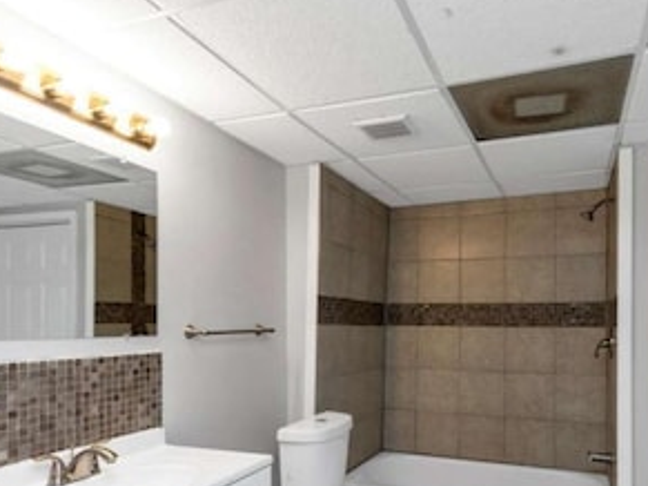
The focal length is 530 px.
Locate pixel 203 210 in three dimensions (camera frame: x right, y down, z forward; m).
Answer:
(-0.47, -0.11, 2.34)

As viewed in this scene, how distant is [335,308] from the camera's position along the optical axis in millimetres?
2956

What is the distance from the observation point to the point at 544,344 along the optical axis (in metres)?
3.18

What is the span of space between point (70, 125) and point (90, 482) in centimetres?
109

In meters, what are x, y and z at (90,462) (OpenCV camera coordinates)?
(-0.68, 0.67, 1.61)

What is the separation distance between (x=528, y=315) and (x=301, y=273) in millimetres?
1542

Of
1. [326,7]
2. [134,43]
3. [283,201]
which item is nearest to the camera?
[326,7]

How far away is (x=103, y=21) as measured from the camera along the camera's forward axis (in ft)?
5.61

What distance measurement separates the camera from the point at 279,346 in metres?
2.74

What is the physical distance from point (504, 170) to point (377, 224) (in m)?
0.99

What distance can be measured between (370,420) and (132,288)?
6.31 ft

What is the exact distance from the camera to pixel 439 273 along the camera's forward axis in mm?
3566

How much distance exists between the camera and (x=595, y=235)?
312 centimetres

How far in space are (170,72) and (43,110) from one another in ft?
1.37

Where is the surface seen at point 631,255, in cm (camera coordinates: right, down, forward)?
(144, 6, 229)

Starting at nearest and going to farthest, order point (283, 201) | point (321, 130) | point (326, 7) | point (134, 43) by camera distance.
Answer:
1. point (326, 7)
2. point (134, 43)
3. point (321, 130)
4. point (283, 201)

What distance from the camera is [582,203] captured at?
318 cm

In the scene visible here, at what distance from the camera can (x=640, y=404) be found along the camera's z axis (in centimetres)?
215

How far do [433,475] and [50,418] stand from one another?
2408 mm

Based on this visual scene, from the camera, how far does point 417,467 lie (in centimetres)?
327

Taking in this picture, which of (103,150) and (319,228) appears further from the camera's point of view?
(319,228)

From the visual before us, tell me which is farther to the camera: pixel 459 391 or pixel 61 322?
pixel 459 391

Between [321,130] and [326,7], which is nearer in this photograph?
[326,7]
